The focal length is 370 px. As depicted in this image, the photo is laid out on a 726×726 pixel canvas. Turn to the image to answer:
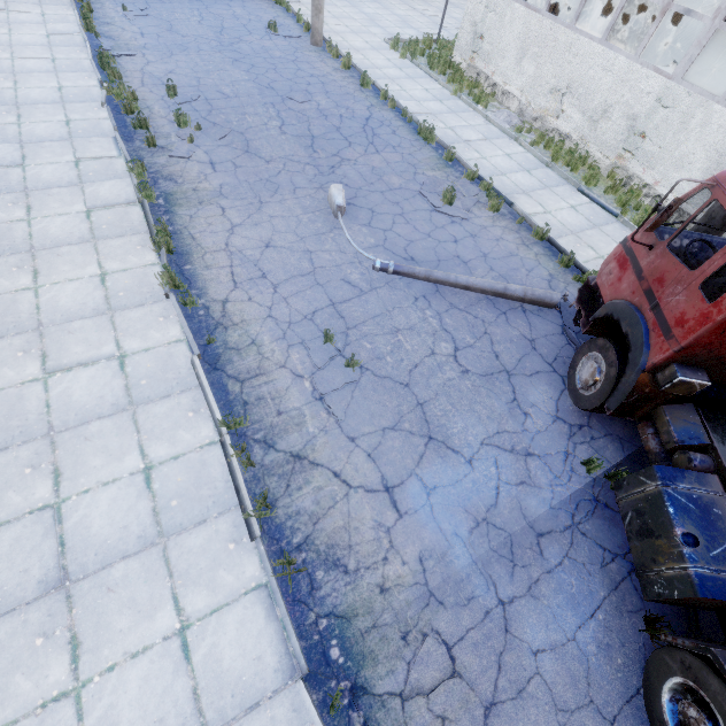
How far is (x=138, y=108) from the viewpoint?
33.4ft

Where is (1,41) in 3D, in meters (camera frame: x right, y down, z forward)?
(-11.13, -9.89, 11.37)

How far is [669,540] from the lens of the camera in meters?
4.09

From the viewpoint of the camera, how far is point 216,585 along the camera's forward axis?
436 cm

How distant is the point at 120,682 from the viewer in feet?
12.4

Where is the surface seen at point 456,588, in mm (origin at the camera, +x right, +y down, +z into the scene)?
(1203, 2901, 4713)

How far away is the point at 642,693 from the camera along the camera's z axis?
4373mm

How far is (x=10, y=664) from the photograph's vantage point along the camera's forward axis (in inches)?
147

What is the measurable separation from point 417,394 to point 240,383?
294 cm

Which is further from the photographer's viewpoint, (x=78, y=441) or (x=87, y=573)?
(x=78, y=441)

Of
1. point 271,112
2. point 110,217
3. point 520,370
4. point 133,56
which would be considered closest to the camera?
point 520,370

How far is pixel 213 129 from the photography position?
10.2 meters

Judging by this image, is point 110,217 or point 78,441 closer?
point 78,441

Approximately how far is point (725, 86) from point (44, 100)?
2265 centimetres

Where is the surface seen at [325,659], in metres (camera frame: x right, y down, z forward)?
(-0.42, 3.33, 4.12)

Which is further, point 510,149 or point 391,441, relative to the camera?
point 510,149

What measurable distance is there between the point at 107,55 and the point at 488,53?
13.6 meters

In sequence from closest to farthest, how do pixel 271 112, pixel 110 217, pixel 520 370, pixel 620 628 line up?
1. pixel 620 628
2. pixel 520 370
3. pixel 110 217
4. pixel 271 112

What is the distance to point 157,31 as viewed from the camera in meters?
13.7

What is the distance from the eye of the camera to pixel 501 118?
13700 mm

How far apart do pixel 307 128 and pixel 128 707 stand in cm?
1294

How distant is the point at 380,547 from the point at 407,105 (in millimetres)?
14268

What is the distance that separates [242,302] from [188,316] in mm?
962
